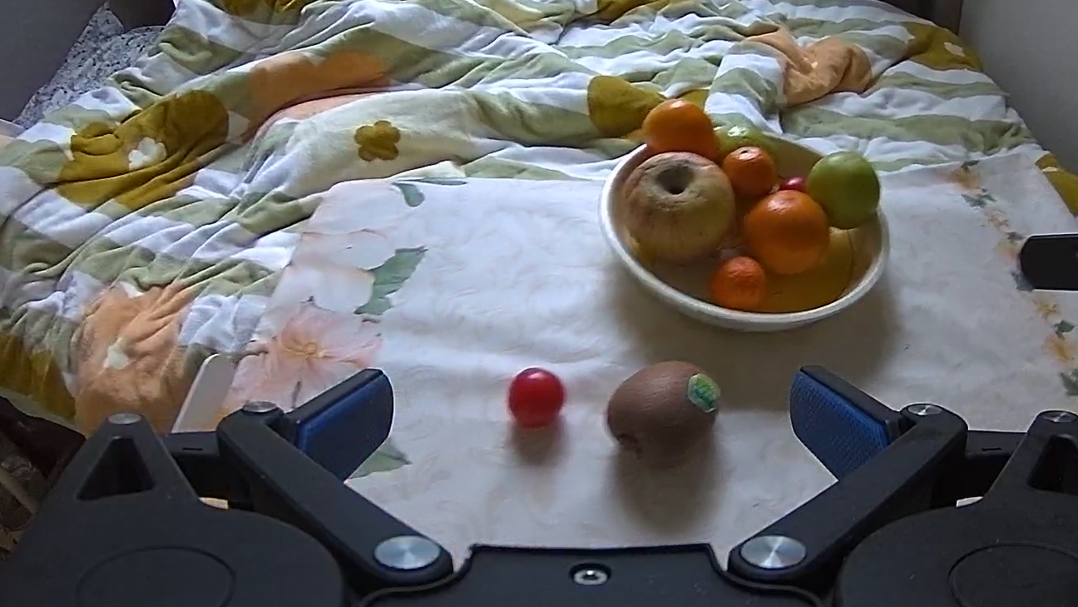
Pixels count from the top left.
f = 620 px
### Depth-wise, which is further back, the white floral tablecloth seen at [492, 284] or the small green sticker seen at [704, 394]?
the white floral tablecloth

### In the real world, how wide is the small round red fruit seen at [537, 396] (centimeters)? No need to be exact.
roughly 3 cm

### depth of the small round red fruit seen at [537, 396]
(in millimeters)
roughly 313 mm

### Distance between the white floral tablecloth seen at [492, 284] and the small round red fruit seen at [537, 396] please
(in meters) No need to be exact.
roughly 0.11 m

